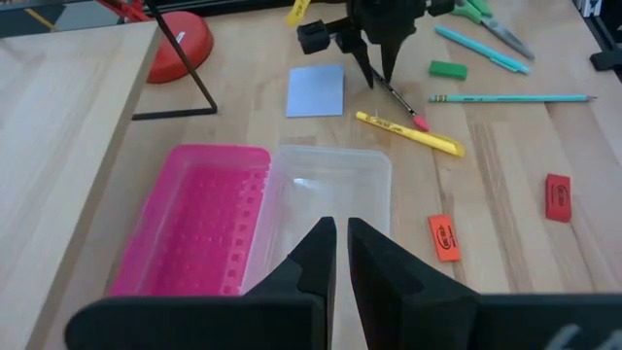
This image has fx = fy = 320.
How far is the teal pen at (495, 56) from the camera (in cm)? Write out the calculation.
Real size: about 13.8 cm
Endpoints: (435, 29), (528, 72)
Size in pixels = sqrt((528 - 435)^2 + (72 - 29)^2) = 102 px
Depth = focal length * real size / size in pixels = 320 * 13.8 / 102 = 43.3 cm
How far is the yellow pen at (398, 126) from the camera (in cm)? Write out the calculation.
Real size: about 13.4 cm
Endpoints: (357, 111), (463, 151)
Size in pixels = sqrt((463 - 357)^2 + (151 - 111)^2) = 113 px
Depth = focal length * real size / size in pixels = 320 * 13.4 / 113 = 37.9 cm
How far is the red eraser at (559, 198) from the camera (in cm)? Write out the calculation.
Real size: about 2.2 cm
Endpoints: (546, 198), (570, 198)
Size in pixels = 570 - 546 = 24 px
Depth = focal length * real size / size in pixels = 320 * 2.2 / 24 = 29.3 cm
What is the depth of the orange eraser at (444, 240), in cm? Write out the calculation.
Real size: about 4.6 cm
Endpoints: (438, 215), (450, 260)
Size in pixels = sqrt((450 - 438)^2 + (260 - 215)^2) = 47 px
Depth = focal length * real size / size in pixels = 320 * 4.6 / 47 = 31.3 cm
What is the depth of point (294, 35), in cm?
50.0
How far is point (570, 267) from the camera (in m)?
0.285
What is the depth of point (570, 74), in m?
0.390
